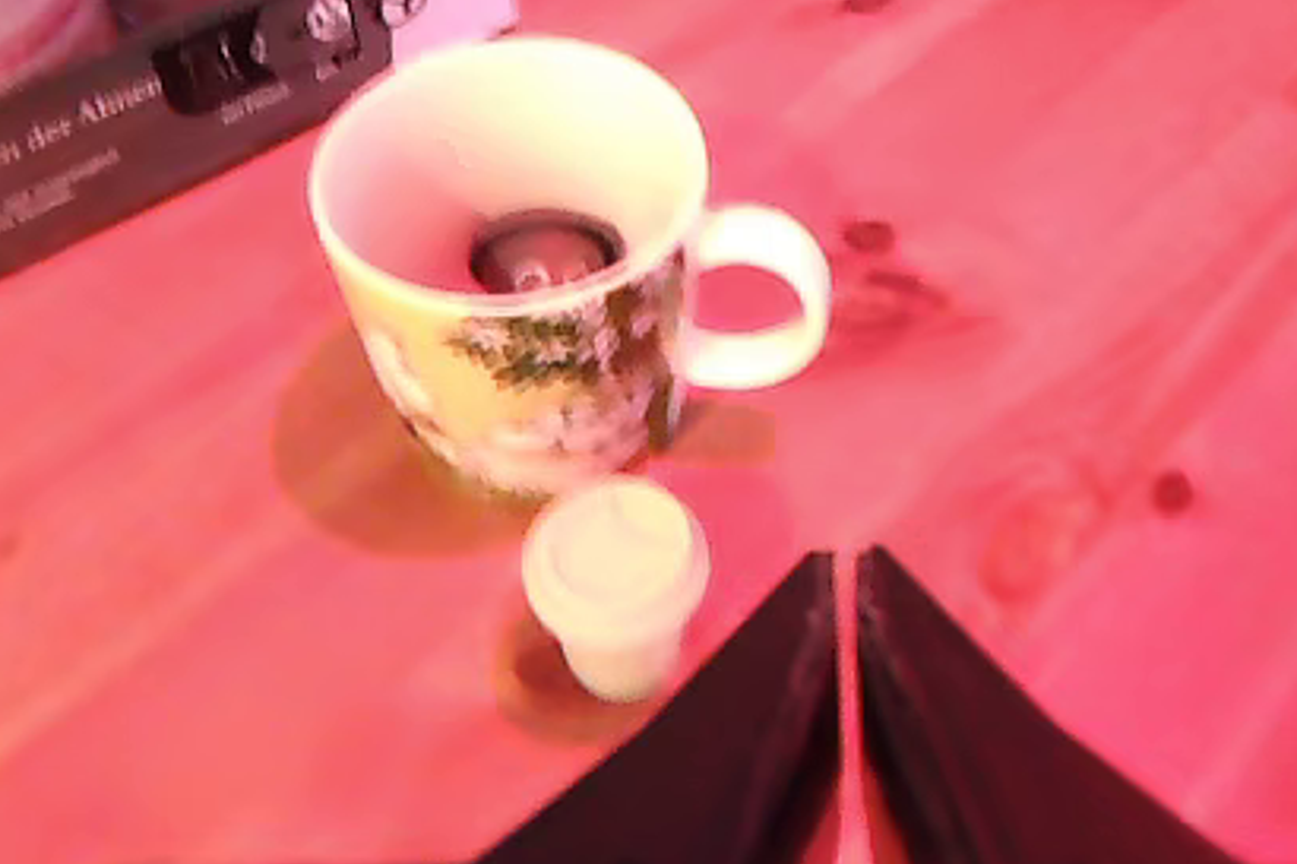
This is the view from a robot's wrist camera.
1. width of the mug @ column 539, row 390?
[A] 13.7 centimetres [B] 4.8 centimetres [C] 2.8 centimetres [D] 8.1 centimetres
[D]
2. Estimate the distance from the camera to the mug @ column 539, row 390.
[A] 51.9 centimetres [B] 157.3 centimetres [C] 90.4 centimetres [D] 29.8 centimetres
[D]
